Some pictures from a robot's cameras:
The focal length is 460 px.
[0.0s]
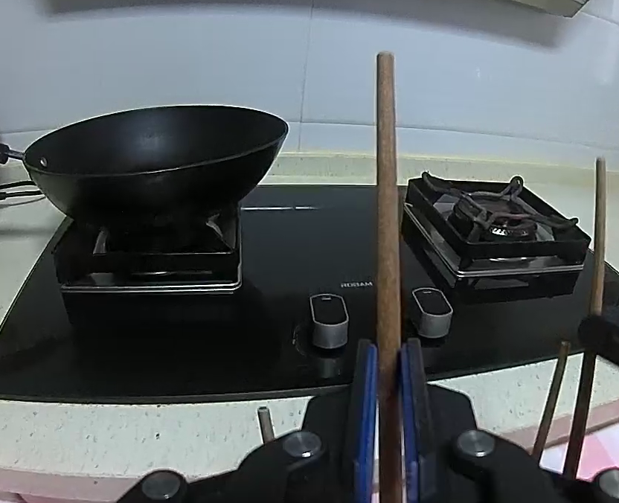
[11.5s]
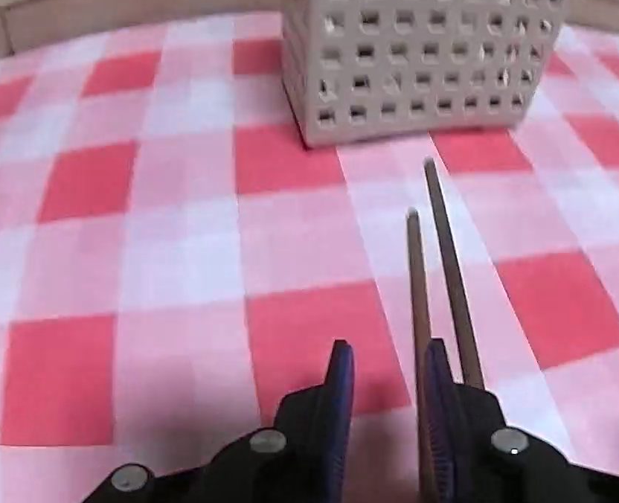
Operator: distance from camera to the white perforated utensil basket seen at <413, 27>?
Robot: 19.4 cm.
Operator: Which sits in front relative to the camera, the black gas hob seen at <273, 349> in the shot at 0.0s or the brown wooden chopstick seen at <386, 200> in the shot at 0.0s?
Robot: The brown wooden chopstick.
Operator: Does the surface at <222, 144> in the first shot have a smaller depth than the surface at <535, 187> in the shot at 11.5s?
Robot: No.
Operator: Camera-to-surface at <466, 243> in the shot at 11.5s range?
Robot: 20.8 cm.
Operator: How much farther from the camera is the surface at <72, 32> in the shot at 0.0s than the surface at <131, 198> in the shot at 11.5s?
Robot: 42.3 cm.
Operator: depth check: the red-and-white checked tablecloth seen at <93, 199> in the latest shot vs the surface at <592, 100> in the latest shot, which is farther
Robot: The surface at <592, 100> in the latest shot.
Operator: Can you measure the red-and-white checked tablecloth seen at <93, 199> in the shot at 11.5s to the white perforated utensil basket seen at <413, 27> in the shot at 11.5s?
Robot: 18.3 cm.
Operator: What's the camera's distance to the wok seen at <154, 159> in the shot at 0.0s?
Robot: 59.8 cm.
